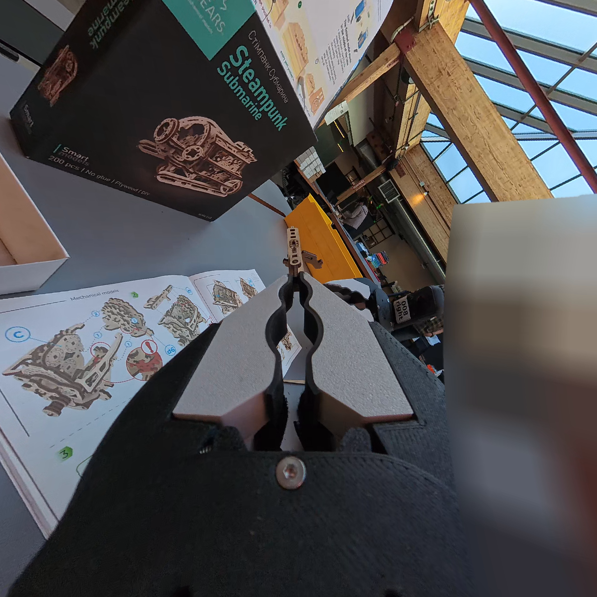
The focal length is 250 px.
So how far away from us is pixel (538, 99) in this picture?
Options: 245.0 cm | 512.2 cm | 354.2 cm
354.2 cm
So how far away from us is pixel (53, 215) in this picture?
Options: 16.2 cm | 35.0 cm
16.2 cm
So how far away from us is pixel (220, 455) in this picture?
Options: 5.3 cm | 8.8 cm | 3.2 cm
5.3 cm
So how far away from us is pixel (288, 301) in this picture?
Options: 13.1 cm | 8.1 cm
13.1 cm
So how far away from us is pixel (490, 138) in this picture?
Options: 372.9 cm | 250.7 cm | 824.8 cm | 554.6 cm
372.9 cm
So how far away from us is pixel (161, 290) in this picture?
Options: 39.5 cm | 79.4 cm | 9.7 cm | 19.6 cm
19.6 cm
